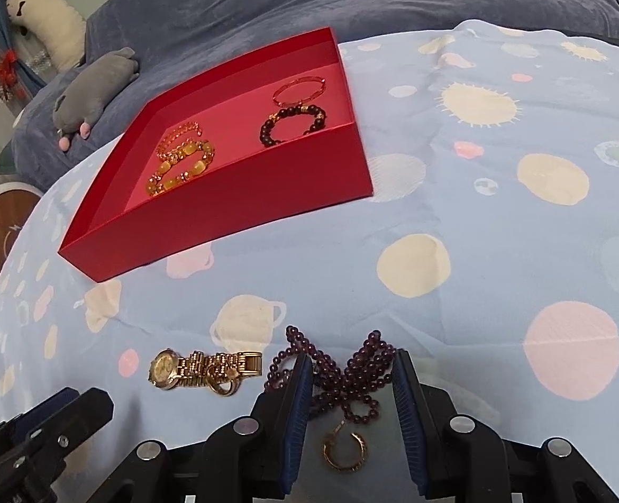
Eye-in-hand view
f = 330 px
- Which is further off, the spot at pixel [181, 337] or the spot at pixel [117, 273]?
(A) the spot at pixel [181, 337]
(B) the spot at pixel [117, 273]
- (B)
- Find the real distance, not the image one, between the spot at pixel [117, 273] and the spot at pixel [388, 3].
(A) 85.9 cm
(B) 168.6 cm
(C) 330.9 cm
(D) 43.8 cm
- (A)
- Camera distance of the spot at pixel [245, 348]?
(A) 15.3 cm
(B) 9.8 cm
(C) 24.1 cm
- (A)
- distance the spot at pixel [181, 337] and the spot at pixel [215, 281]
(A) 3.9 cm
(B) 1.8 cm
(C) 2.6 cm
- (A)
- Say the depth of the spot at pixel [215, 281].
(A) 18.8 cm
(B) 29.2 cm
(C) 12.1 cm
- (A)
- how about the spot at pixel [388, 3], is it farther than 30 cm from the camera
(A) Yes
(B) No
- (A)
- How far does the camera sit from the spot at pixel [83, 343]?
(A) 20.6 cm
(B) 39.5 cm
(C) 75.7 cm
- (A)
